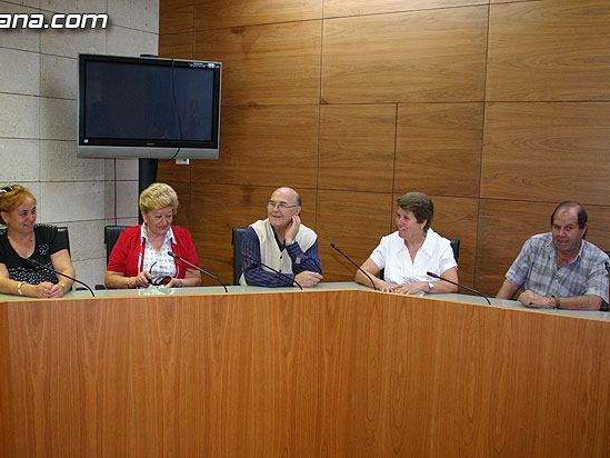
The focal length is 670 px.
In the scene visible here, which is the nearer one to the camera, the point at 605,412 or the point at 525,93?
the point at 605,412

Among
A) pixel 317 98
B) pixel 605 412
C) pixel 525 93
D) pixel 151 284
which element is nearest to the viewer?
pixel 605 412

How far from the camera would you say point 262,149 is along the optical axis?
4.98 meters

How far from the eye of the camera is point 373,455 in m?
2.72

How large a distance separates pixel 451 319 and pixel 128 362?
123 cm

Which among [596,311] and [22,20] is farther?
[22,20]

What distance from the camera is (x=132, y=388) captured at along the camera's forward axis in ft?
8.07

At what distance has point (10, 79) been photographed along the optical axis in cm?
448

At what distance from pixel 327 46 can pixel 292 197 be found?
1696 mm

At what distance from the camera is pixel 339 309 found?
8.99ft

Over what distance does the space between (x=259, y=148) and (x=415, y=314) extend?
2.65 meters

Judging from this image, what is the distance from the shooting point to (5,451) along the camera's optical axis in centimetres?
228

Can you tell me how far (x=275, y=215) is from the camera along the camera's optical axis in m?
3.34

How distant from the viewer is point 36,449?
234cm

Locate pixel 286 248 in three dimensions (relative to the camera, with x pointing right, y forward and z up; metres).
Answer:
(-0.10, 3.40, -0.10)

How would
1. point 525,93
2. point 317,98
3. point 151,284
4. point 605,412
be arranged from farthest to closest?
1. point 317,98
2. point 525,93
3. point 151,284
4. point 605,412

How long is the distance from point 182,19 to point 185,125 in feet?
3.61

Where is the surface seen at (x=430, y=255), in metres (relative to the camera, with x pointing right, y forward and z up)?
(0.62, 3.28, -0.13)

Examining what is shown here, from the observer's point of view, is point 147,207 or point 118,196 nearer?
point 147,207

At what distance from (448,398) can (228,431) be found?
863 millimetres

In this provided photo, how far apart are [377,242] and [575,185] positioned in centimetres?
130

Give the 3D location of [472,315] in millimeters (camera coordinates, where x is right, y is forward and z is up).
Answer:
(637, 2540, -327)

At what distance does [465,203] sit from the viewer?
4.18 metres
